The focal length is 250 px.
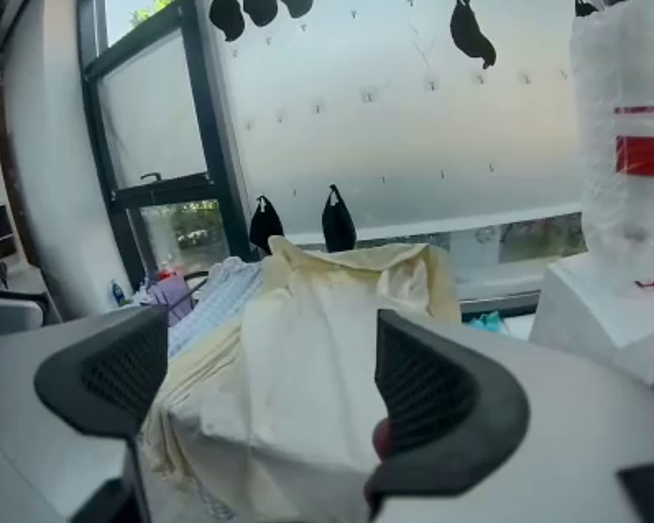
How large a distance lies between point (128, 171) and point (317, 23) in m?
1.242

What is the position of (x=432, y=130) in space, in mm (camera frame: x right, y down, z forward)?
(390, -428, 784)

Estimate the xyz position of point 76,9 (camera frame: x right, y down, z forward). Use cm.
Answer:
(-149.1, -145.8, 49.9)

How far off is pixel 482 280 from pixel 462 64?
33.01 inches

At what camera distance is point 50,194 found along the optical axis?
0.881 meters

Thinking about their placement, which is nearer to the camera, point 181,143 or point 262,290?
point 262,290

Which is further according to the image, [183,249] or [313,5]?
[183,249]

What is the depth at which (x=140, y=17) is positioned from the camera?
25.10 inches

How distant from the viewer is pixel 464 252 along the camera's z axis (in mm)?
1008

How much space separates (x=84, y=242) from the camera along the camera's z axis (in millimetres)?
1047

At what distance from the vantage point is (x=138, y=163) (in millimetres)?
1010

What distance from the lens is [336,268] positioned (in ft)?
1.897

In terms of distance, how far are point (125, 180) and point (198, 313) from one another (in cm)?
114.8

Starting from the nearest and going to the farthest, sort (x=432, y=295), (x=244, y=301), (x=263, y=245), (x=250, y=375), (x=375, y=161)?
(x=250, y=375) < (x=432, y=295) < (x=244, y=301) < (x=375, y=161) < (x=263, y=245)

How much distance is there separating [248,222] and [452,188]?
834 mm

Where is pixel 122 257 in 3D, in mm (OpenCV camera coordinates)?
(-1296, 48, 1299)

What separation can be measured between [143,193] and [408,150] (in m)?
1.287

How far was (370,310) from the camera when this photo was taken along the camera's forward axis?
0.450 metres

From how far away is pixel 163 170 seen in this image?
3.259 ft

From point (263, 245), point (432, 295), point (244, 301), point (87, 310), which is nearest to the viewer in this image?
point (432, 295)

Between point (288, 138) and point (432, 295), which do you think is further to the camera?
point (288, 138)

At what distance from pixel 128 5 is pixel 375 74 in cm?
142.6

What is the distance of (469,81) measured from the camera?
2.234ft
